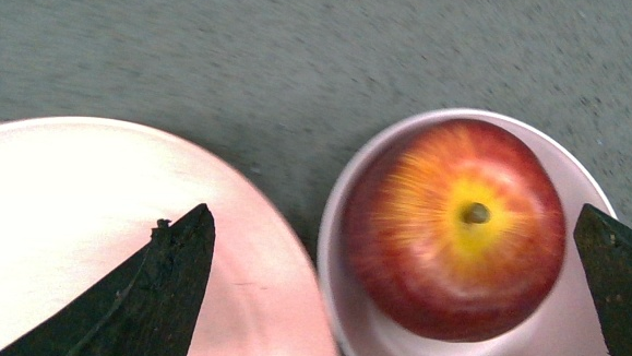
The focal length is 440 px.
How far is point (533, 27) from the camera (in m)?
0.262
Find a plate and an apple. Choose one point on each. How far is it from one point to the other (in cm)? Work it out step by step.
Plate: at (88, 184), depth ≈ 18.9 cm
Apple: at (454, 218), depth ≈ 13.7 cm
Gap in the image plane ≈ 14.7 cm
Depth gap = 18.9 - 13.7 = 5.2 cm
Distance = √(gap in the image plane² + depth gap²) = √(14.7² + 5.2²) = 15.6 cm
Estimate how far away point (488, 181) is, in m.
0.141
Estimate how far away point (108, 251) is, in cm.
18.8
